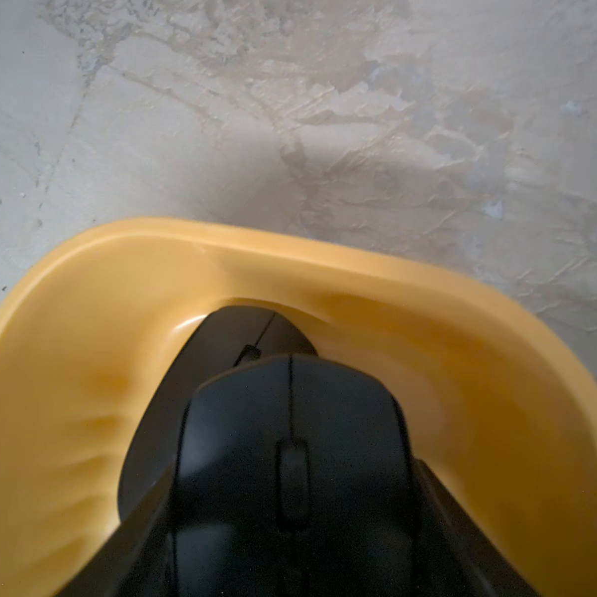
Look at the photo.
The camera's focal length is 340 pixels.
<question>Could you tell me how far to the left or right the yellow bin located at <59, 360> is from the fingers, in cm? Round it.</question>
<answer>left 8</answer>
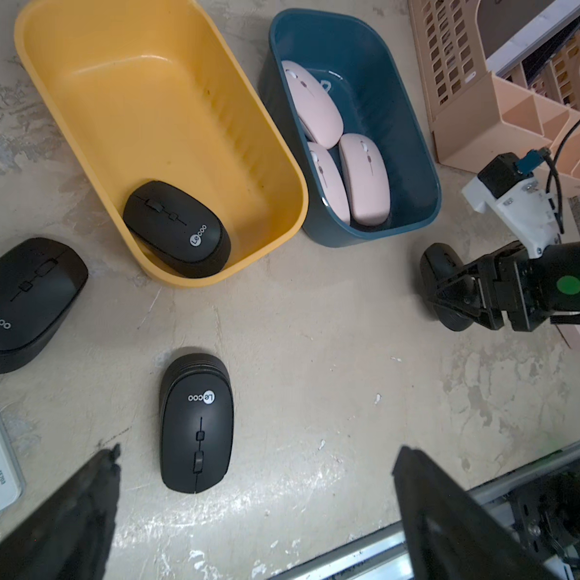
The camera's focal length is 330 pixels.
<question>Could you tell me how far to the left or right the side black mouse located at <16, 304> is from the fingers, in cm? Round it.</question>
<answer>left 17</answer>
